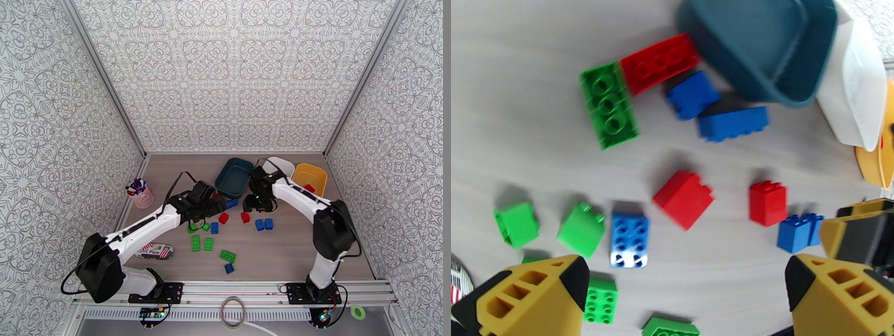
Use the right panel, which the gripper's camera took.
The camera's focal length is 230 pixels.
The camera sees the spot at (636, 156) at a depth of 20.1 cm.
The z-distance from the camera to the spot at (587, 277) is 9.3 cm.
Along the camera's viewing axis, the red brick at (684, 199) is 18.8 cm out.
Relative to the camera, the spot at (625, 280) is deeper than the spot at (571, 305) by 13.3 cm.
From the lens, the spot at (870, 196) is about 42.6 cm away.
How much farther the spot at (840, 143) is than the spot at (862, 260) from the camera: 21.3 cm.
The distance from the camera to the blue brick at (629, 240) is 18.5 cm.
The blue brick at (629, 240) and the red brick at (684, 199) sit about 5.8 cm from each other.
